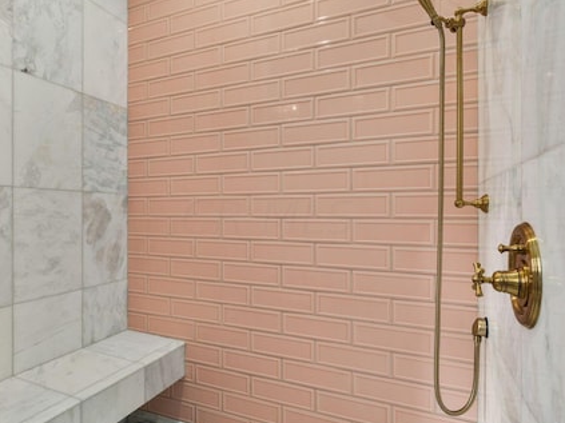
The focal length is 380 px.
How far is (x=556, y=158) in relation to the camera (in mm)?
563

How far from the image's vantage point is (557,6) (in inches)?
22.0

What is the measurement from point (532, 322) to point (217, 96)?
147cm

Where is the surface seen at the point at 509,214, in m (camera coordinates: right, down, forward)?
(0.50, 0.01, 0.86)

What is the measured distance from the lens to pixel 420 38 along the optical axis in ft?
4.51

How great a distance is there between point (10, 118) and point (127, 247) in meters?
0.80

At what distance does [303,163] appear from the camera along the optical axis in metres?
1.56

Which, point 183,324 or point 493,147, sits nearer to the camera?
point 493,147

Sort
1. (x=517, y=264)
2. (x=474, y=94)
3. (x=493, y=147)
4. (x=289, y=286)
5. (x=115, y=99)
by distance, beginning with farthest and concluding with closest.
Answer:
(x=115, y=99) > (x=289, y=286) > (x=474, y=94) > (x=493, y=147) > (x=517, y=264)

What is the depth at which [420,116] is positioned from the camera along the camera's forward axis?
1.38 metres

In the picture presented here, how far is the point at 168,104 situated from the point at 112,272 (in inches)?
34.8

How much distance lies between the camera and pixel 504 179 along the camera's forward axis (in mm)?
915

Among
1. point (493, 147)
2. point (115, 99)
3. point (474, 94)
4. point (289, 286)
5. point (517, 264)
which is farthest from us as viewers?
point (115, 99)

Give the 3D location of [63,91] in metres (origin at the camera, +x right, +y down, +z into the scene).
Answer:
(-0.97, -0.53, 1.65)

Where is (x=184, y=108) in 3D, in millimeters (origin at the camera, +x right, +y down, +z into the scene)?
(-469, -489, 1805)

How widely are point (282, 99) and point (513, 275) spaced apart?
1.15 meters

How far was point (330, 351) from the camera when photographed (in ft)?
4.94

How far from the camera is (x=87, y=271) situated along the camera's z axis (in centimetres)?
175

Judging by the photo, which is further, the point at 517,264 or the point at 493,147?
the point at 493,147

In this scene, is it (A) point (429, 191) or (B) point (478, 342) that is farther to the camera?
(A) point (429, 191)

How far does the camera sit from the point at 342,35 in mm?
1494

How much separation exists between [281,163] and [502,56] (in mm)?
874

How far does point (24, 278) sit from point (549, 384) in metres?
1.69
